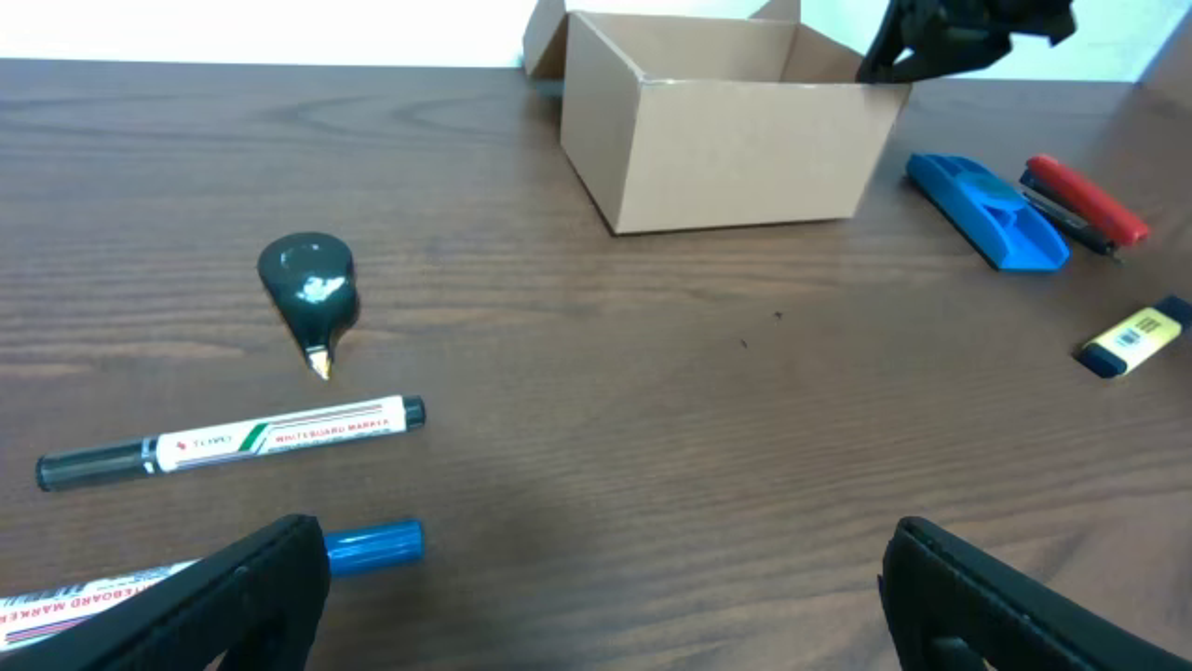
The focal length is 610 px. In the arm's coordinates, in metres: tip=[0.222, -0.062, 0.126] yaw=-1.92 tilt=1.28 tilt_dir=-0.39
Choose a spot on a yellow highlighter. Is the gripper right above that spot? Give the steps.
Yellow highlighter: at (1110, 355)
Where the gripper would land: below the image
Offset right in the image ≈ 0.325 m
Offset up in the image ≈ 0.211 m
Image right, in the arm's axes = (cos(yaw), sin(yaw)) = (cos(-1.92), sin(-1.92)) = (-0.342, -0.940)
Image up, in the arm's axes = (-sin(yaw), cos(yaw)) = (0.940, -0.342)
Move = offset right * image right + offset up * image up = 0.325 * (-0.342, -0.940) + 0.211 * (0.940, -0.342) = (0.087, -0.378) m
New position = tip + move = (0.222, -0.062) + (0.087, -0.378) = (0.309, -0.440) m
Length of the move = sqrt(0.087^2 + (-0.378)^2) = 0.388 m
Lined up (within 0.02 m)? 0.388 >= 0.02, so no
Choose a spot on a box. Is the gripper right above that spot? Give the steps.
Box: at (727, 131)
Where the gripper would land: below the image
Offset right in the image ≈ 0.083 m
Offset up in the image ≈ 0.303 m
Image right, in the arm's axes = (cos(yaw), sin(yaw)) = (cos(-1.92), sin(-1.92)) = (-0.342, -0.940)
Image up, in the arm's axes = (-sin(yaw), cos(yaw)) = (0.940, -0.342)
Move = offset right * image right + offset up * image up = 0.083 * (-0.342, -0.940) + 0.303 * (0.940, -0.342) = (0.256, -0.182) m
New position = tip + move = (0.222, -0.062) + (0.256, -0.182) = (0.478, -0.244) m
Length of the move = sqrt(0.256^2 + (-0.182)^2) = 0.314 m
Lined up (within 0.02 m)? 0.314 >= 0.02, so no
